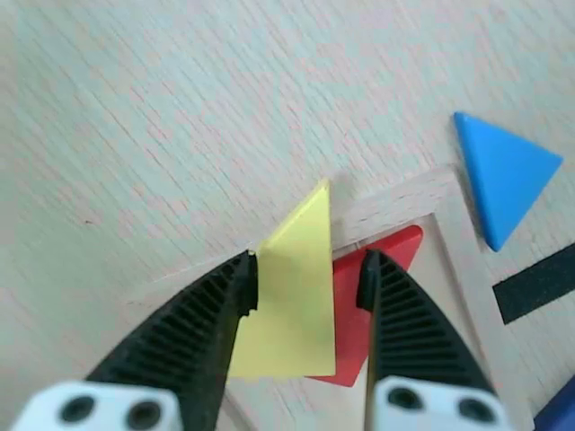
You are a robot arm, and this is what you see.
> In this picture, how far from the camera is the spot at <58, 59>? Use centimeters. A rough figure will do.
12 cm.
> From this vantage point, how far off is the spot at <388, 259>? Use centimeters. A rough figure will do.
12 cm.
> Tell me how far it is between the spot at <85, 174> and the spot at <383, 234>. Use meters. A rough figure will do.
0.10 m.
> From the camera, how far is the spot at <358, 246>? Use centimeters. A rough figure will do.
14 cm.
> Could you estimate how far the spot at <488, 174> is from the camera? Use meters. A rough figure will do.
0.12 m.
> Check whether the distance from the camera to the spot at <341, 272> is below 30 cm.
Yep.
